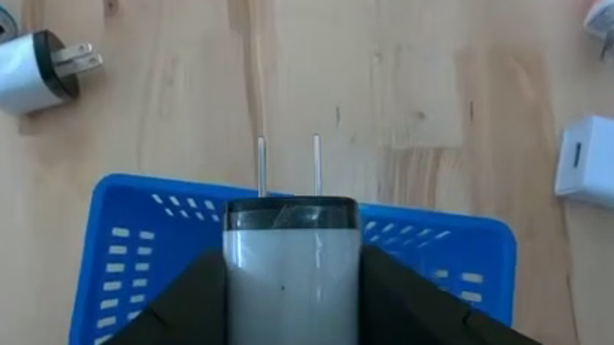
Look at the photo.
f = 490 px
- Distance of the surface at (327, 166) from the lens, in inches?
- About 9in.
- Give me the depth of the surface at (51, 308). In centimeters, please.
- About 21cm from the camera.
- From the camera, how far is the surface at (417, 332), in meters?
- Its depth is about 0.08m.
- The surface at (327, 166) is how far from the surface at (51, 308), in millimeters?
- 143mm or so.
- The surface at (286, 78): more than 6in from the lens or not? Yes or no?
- Yes
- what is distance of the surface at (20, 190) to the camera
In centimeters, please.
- Estimated at 21cm.
